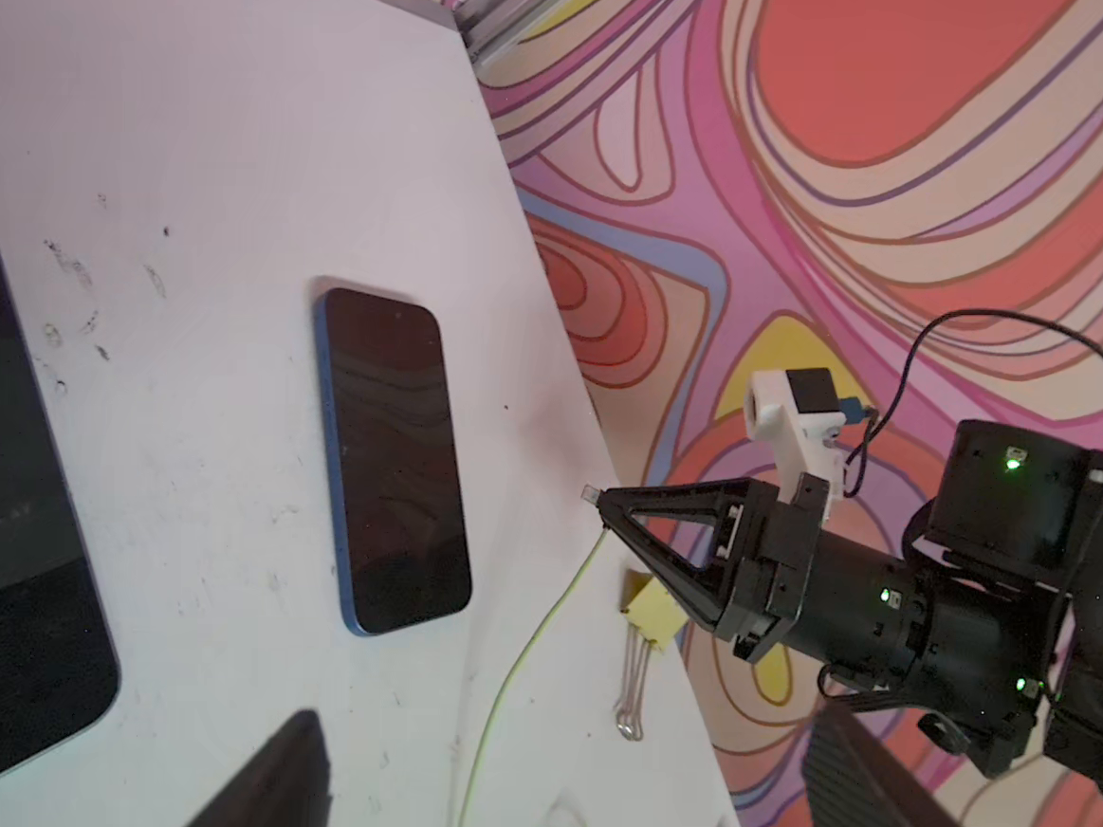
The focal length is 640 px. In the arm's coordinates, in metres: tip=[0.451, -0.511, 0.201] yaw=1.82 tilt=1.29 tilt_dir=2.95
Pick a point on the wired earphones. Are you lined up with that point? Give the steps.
Wired earphones: at (473, 766)
Spot straight below the gripper: (55, 790)
Error right in the picture ≈ 0.164 m
Error up in the picture ≈ 0.015 m
Picture right, in the arm's axes = (cos(yaw), sin(yaw)) = (cos(1.82), sin(1.82)) = (-0.247, 0.969)
Picture up, in the arm's axes = (-sin(yaw), cos(yaw)) = (-0.969, -0.247)
Move = error right * picture right + error up * picture up = 0.164 * (-0.247, 0.969) + 0.015 * (-0.969, -0.247) = (-0.055, 0.155) m
Goal = tip + move = (0.451, -0.511) + (-0.055, 0.155) = (0.396, -0.356) m
Distance to move = sqrt((-0.055)^2 + 0.155^2) = 0.164 m
Lined up (within 0.02 m)? 0.164 >= 0.02, so no
